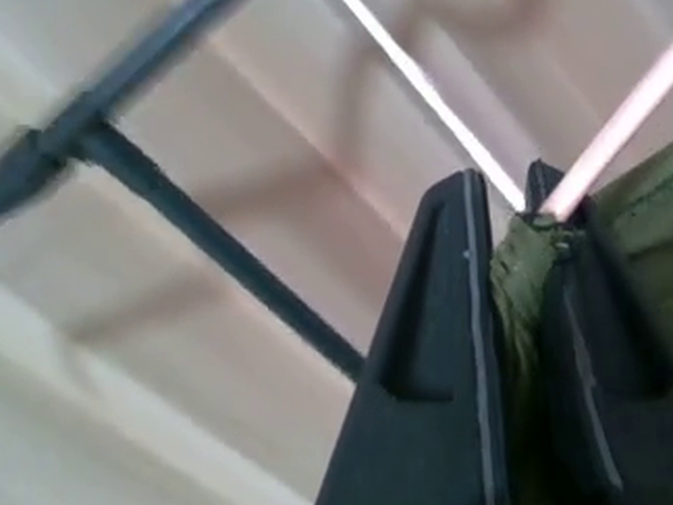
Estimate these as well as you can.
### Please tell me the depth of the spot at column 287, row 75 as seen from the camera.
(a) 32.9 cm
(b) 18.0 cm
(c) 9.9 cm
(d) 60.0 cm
(d)

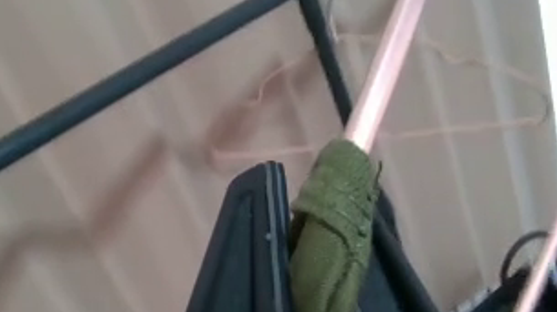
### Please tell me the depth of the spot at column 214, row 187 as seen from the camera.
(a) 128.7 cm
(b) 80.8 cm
(b)

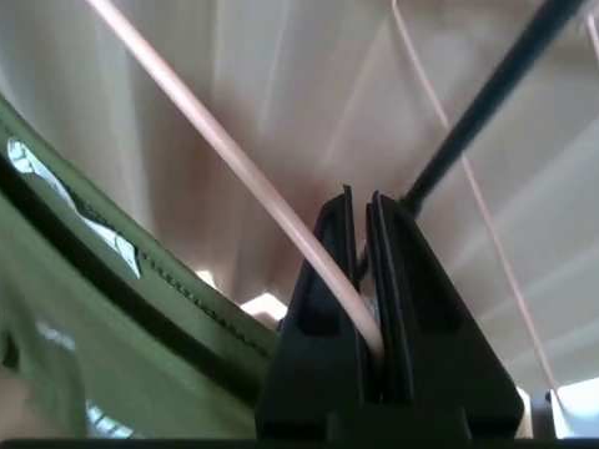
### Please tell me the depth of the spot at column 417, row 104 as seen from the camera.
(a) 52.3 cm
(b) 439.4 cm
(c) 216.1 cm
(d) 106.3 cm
(a)

